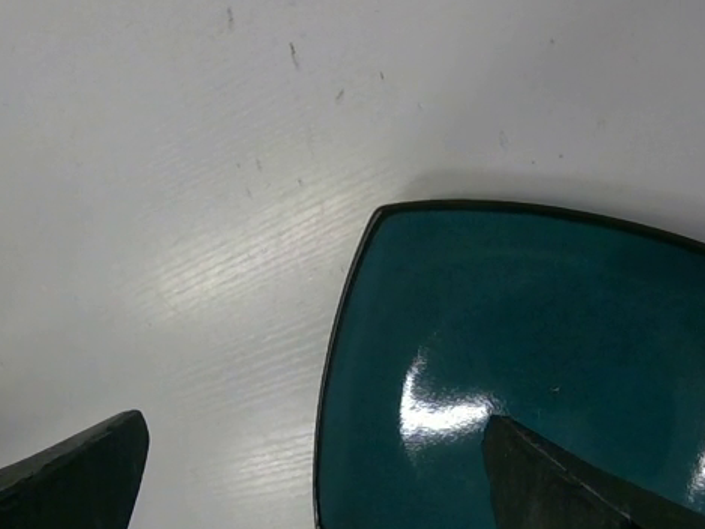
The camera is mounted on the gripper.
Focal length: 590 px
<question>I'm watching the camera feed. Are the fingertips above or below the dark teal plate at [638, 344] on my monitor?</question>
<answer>The fingertips appear below the dark teal plate at [638, 344] in the photo.</answer>
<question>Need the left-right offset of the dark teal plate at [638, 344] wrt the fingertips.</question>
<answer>12.4 centimeters to the right, roughly.</answer>
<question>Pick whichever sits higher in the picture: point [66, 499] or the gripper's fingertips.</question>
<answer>The gripper's fingertips are higher in the picture.</answer>
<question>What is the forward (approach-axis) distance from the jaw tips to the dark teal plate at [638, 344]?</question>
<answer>7.0 centimeters.</answer>
